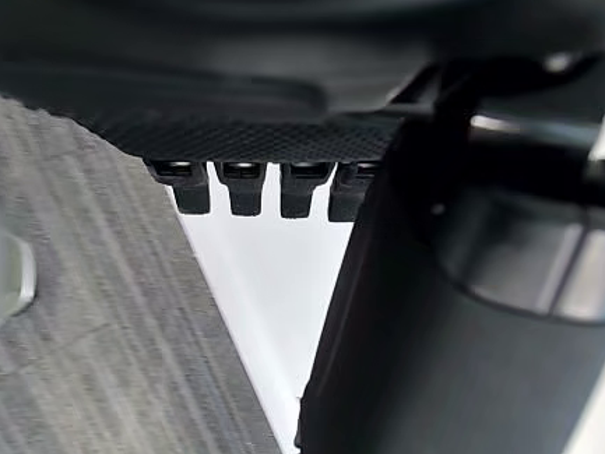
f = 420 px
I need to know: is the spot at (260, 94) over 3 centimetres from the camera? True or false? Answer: true
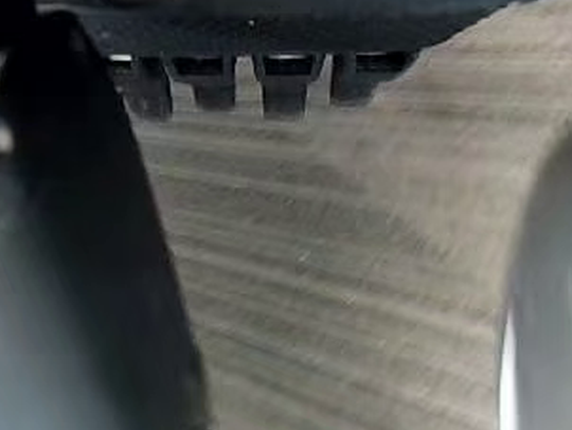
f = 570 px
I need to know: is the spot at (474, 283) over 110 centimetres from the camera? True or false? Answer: false
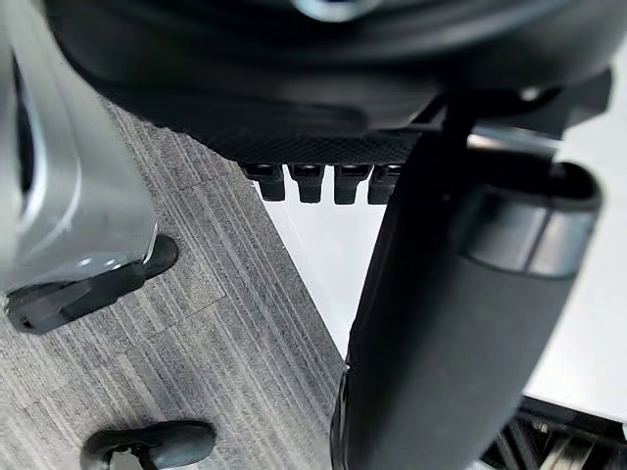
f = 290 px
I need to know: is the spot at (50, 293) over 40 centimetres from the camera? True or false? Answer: false
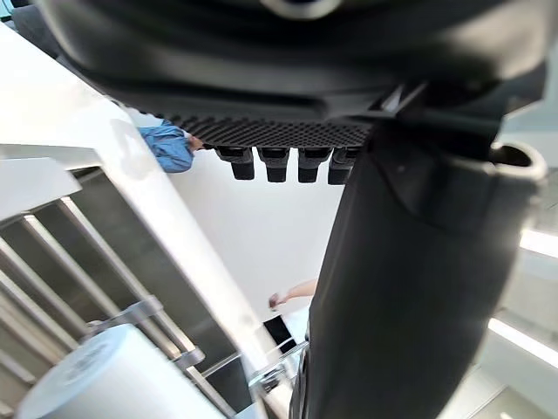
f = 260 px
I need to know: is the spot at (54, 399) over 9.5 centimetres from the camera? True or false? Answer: true
